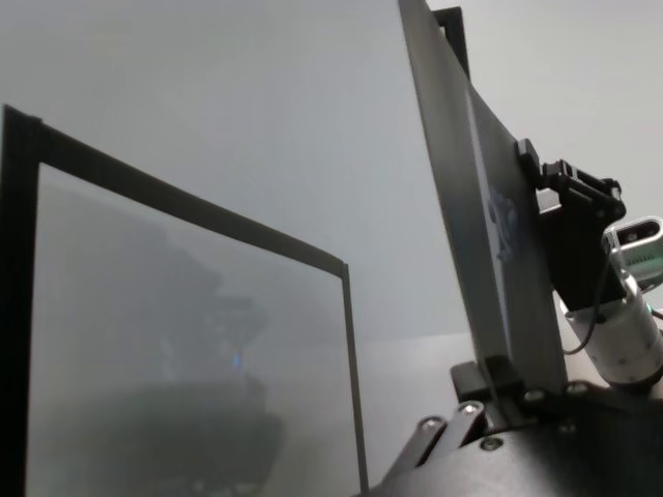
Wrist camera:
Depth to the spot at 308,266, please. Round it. Looks like 42 cm.
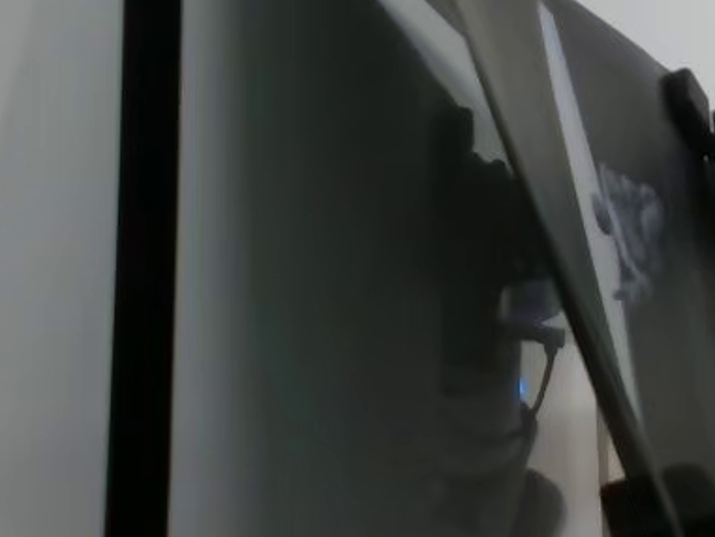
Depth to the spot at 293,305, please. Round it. Looks like 23 cm.
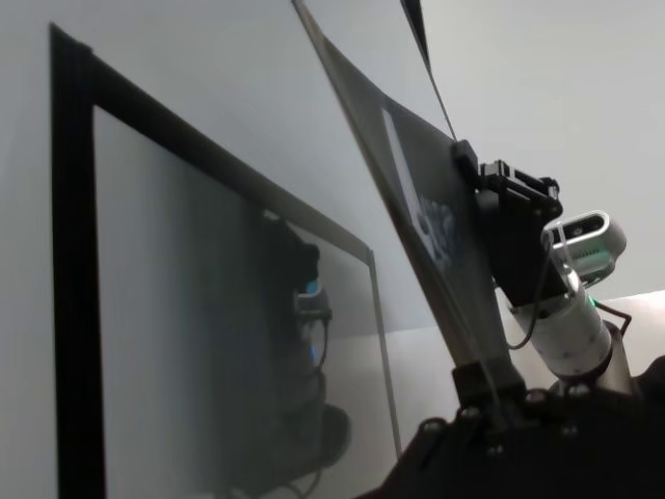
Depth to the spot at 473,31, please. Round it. Looks like 164 cm.
